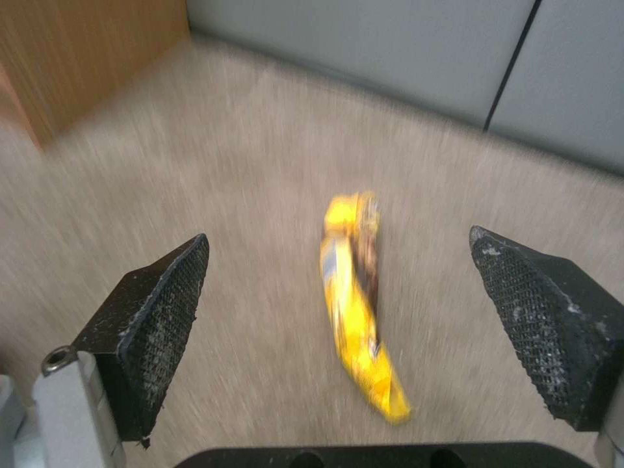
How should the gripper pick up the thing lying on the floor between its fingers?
Gently, closing across its narrow width.
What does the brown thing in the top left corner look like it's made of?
It looks like wood or a wood-effect board.
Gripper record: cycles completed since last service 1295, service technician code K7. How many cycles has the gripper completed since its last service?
1295 cycles.
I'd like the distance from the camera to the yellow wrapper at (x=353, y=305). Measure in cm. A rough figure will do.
26 centimeters.
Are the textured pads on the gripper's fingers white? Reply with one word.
Black.
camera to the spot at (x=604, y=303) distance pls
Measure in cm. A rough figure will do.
8 centimeters.
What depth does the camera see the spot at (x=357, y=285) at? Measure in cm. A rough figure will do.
28 centimeters.
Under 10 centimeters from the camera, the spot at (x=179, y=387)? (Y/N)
N.
